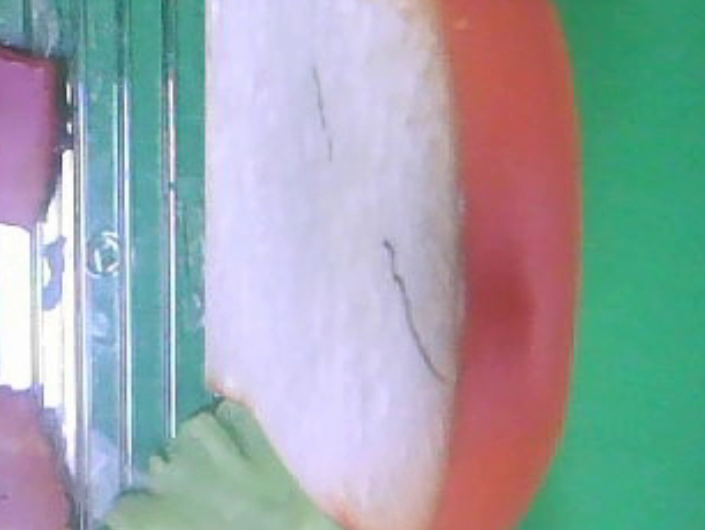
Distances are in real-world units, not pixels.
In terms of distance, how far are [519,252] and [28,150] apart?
15.8cm

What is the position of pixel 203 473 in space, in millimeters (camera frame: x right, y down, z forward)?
(-37, 51, 289)

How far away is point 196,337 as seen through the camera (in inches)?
11.33

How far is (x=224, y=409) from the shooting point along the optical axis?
0.290 meters

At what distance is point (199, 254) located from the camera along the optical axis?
28.3 centimetres

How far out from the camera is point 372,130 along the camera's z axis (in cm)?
16.9

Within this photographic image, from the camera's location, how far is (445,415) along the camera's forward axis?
156 mm

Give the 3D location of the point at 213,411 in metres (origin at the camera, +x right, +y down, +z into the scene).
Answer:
(-0.035, 0.037, 0.292)

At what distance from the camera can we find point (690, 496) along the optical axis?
0.983ft

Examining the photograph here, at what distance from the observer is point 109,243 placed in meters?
0.283

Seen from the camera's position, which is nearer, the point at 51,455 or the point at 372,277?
the point at 372,277

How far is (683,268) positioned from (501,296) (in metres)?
0.150

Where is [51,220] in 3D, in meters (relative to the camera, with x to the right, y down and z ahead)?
(-0.074, -0.011, 0.281)

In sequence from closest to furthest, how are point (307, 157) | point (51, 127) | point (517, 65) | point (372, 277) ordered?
point (517, 65) < point (372, 277) < point (307, 157) < point (51, 127)

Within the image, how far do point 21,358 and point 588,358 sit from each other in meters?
0.141

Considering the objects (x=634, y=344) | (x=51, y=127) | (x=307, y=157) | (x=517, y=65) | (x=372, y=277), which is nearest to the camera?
(x=517, y=65)

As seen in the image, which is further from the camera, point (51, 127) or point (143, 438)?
point (143, 438)

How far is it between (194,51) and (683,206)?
0.408 ft

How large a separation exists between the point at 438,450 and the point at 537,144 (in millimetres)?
43

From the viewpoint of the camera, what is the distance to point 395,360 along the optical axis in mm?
167

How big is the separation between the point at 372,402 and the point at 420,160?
40mm

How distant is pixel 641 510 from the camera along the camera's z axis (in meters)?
0.300
